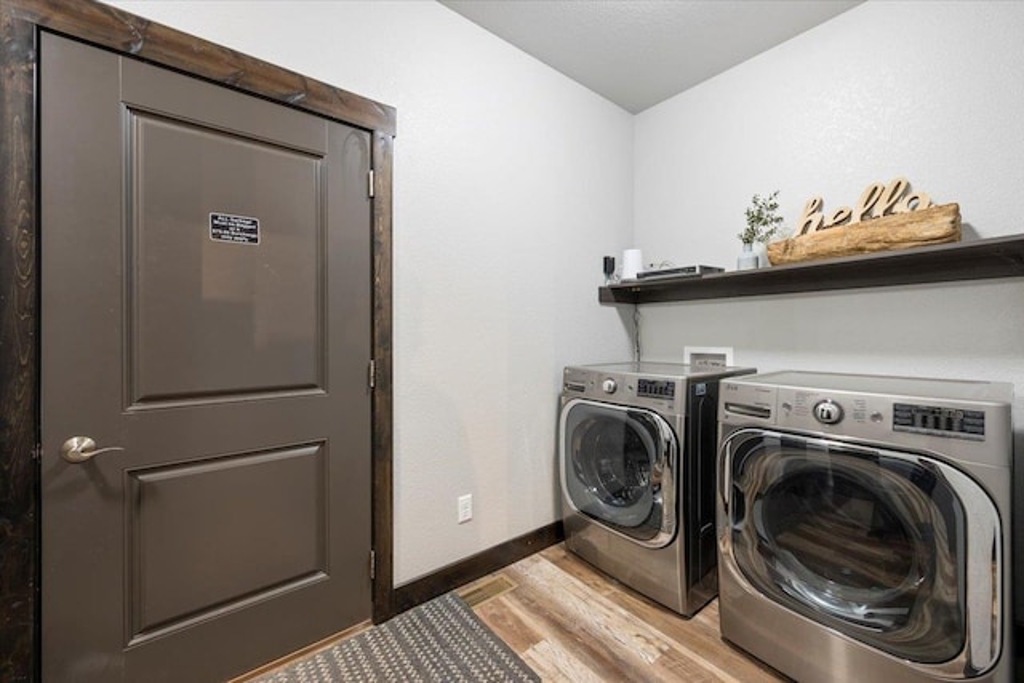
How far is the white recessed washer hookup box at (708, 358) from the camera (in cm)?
242.6
